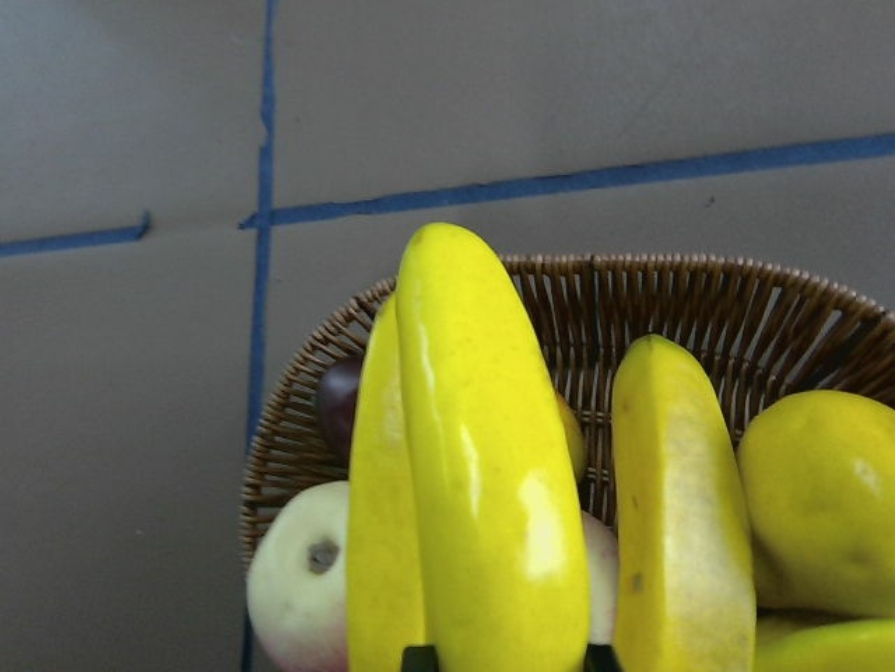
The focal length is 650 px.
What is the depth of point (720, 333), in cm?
27.1
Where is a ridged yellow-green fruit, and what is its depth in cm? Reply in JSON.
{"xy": [685, 619], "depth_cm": 17.9}
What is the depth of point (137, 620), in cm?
37.4
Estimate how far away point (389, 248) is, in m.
0.35
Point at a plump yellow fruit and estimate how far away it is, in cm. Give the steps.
Position in the image: (815, 458)
Edge pixels: (816, 391), (816, 608)
Apparent size = 608 − 391 = 217 px
True size ≈ 6.6 cm
Depth = focal length × true size ÷ apparent size = 650 × 6.6 ÷ 217 = 19.8 cm
